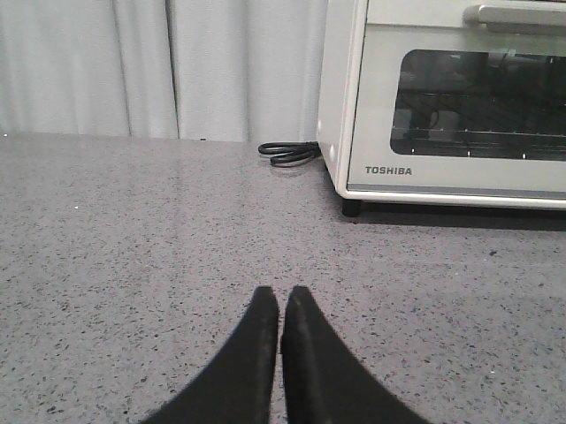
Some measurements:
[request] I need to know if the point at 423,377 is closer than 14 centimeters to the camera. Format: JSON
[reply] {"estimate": false}
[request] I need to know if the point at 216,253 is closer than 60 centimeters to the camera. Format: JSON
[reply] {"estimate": true}
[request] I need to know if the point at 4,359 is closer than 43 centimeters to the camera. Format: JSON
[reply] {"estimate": true}
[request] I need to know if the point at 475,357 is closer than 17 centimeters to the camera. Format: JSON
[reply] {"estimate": false}
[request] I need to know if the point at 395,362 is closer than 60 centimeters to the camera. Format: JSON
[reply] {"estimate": true}
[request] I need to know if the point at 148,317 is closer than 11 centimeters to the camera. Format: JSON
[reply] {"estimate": false}
